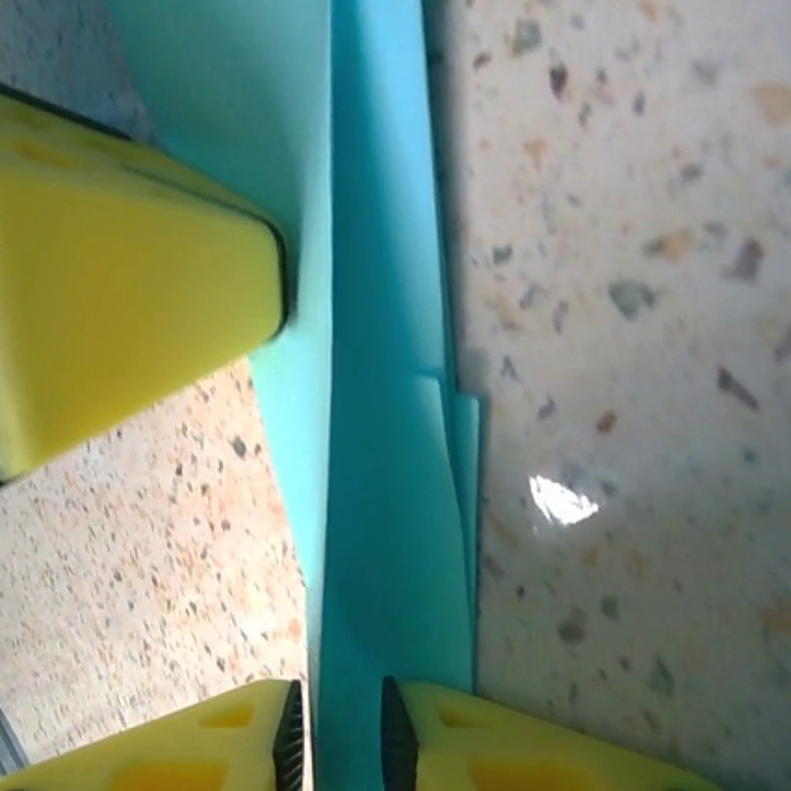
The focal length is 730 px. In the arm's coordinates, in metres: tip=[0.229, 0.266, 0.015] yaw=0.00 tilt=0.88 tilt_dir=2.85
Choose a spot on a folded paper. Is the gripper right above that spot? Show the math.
Folded paper: at (387, 457)
Where the gripper would land: (365, 704)
Offset right in the picture ≈ 0.001 m
Offset up in the picture ≈ 0.034 m
Picture right, in the arm's axes = (cos(yaw), sin(yaw)) = (cos(0.00), sin(0.00)) = (1.000, 0.000)
Picture up, in the arm's axes = (-sin(yaw), cos(yaw)) = (0.000, 1.000)
Move = offset right × picture right + offset up × picture up = 0.001 × (1.000, 0.000) + 0.034 × (0.000, 1.000) = (0.001, 0.034) m
Target = tip + move = (0.229, 0.266) + (0.001, 0.034) = (0.230, 0.300) m
Length of the move = √(0.001² + 0.034²) = 0.034 m
Lined up (within 0.02 m)? 0.034 ≥ 0.02, so no
